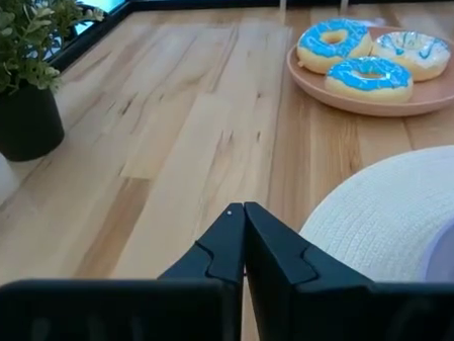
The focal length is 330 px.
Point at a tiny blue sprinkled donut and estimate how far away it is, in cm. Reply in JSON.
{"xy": [367, 78], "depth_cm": 31.8}
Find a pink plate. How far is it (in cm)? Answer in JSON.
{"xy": [443, 87], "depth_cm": 34.3}
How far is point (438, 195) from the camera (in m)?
0.240
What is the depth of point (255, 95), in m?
0.378
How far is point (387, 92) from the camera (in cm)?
29.9
